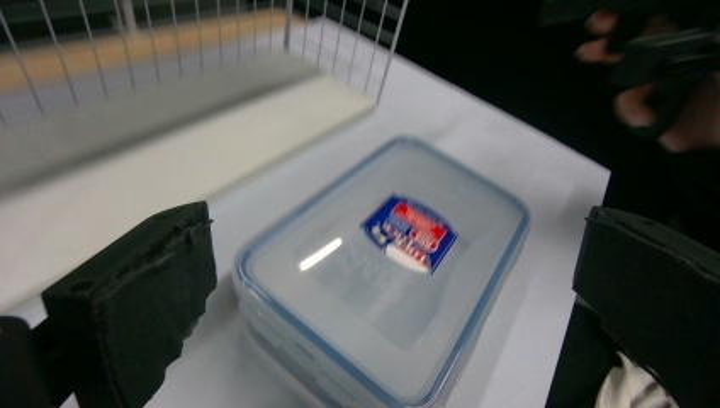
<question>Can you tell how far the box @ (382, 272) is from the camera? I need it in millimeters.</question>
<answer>Approximately 207 millimeters.</answer>
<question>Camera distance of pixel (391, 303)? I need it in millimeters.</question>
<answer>Approximately 196 millimeters.</answer>
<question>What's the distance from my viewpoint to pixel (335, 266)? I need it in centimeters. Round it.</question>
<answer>Approximately 20 centimeters.</answer>
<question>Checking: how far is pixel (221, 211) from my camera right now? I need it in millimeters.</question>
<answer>Approximately 293 millimeters.</answer>
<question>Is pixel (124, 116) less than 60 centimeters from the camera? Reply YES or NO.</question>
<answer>YES.</answer>
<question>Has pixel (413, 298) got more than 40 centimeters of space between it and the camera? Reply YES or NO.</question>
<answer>NO.</answer>
